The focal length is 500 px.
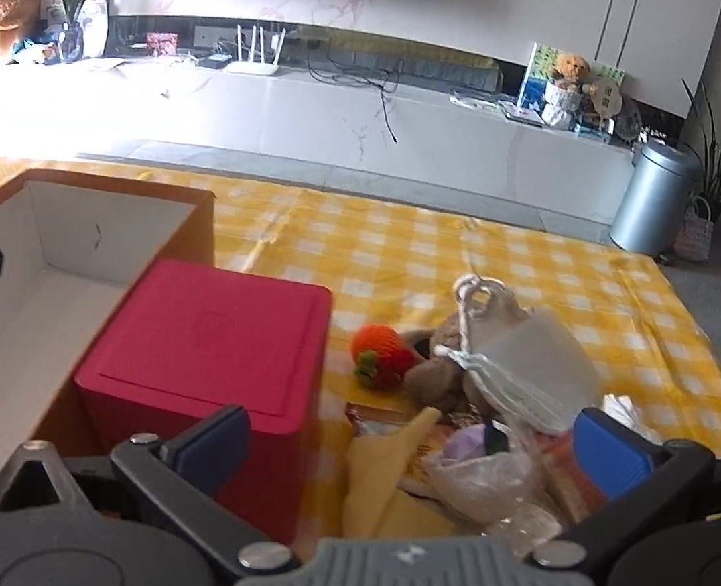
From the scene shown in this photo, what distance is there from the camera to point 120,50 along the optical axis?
1882 millimetres

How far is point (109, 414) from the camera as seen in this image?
0.730 ft

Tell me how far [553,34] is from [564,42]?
0.173ft

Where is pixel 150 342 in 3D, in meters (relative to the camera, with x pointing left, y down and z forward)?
(0.110, 0.025, 0.245)

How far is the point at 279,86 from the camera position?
1.669m

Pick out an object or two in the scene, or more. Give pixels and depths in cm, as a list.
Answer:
- yellow cloth (381,483): 28.1 cm
- orange knitted strawberry-like toy (381,352): 38.5 cm
- red box (214,342): 25.3 cm

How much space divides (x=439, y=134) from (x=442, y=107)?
0.323 feet

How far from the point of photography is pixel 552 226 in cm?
167.2

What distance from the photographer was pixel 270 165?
1749 millimetres

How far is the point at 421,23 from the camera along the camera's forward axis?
170.3 centimetres

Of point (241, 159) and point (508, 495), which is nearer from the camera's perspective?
point (508, 495)

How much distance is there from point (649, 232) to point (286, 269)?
151.3cm

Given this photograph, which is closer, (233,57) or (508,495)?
(508,495)

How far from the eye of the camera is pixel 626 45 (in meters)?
1.597

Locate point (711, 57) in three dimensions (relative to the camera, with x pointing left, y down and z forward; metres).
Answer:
(-1.428, -0.994, 1.543)

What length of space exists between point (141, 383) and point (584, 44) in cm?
197.7

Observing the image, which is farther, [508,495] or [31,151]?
[31,151]

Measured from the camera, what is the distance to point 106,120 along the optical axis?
1805 mm
